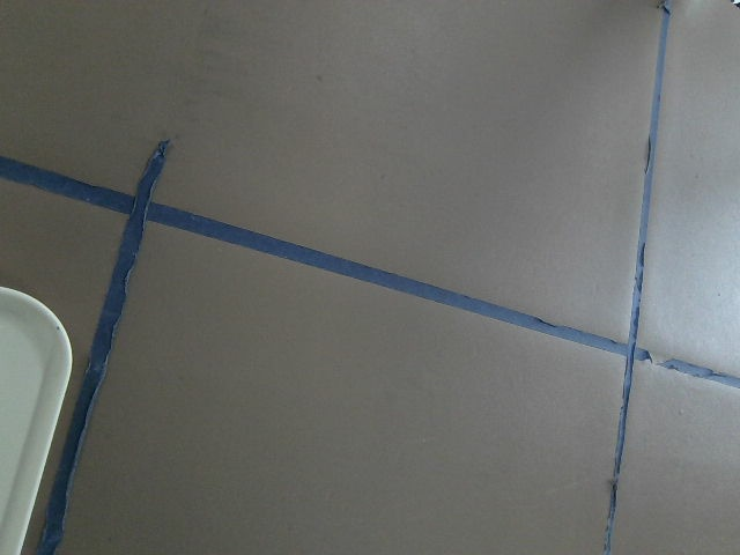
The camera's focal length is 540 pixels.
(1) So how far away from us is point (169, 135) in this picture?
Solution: Around 28.9 cm.
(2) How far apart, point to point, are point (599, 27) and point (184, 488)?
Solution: Around 48.0 cm.
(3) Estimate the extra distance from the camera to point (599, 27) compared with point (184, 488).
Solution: Around 18.2 cm.
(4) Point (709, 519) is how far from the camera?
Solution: Around 50.5 cm.
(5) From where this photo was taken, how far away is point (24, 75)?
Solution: Around 25.8 cm.
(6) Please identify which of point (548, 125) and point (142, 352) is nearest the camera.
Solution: Point (142, 352).
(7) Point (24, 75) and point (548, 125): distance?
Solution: Around 35.4 cm.
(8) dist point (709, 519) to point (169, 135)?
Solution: Around 56.8 cm.
